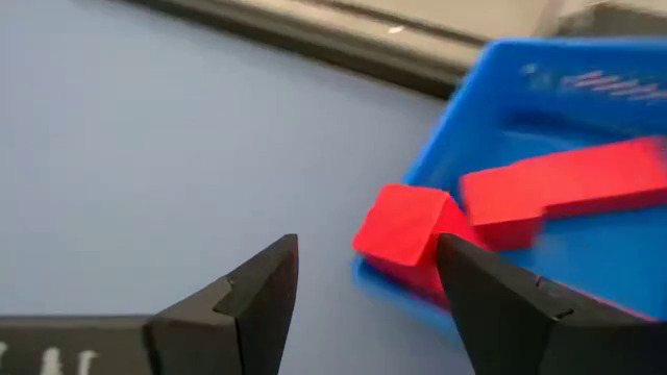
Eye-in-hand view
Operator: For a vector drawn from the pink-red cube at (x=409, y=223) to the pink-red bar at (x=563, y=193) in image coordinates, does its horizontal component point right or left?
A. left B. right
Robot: B. right
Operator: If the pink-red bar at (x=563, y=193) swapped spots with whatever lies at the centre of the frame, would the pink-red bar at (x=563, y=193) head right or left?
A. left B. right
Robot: A. left
